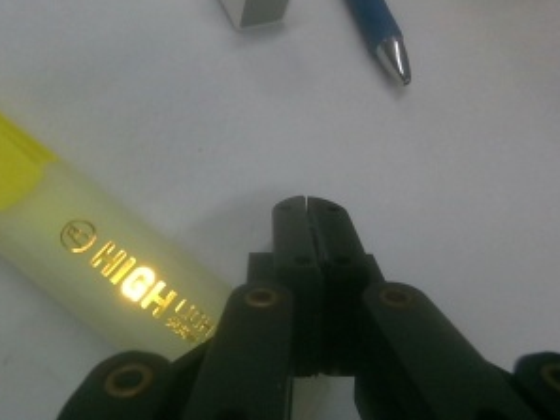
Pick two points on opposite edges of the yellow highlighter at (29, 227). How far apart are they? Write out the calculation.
Actual span: about 2.3 cm
Edge pixels: (7, 258), (72, 172)
Span in the image = sqrt((72 - 7)^2 + (258 - 172)^2) = 108 px
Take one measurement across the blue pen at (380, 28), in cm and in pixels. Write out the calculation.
Actual span: about 1.1 cm
Edge pixels: (364, 37), (394, 22)
Span in the image = sqrt((394 - 364)^2 + (37 - 22)^2) = 34 px
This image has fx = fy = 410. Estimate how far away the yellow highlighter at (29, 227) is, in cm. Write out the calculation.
Distance = focal length * actual span / span in the image = 410 * 2.3 / 108 = 8.7 cm
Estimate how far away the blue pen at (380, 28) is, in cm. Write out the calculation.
Distance = focal length * actual span / span in the image = 410 * 1.1 / 34 = 13.3 cm
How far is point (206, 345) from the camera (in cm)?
6.9
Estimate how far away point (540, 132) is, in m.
0.150
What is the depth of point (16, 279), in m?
0.095
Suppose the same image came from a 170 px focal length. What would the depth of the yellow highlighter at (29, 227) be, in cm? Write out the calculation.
Distance = focal length * actual span / span in the image = 170 * 2.3 / 108 = 3.6 cm
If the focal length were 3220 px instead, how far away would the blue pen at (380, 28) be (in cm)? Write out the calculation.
Distance = focal length * actual span / span in the image = 3220 * 1.1 / 34 = 104.2 cm
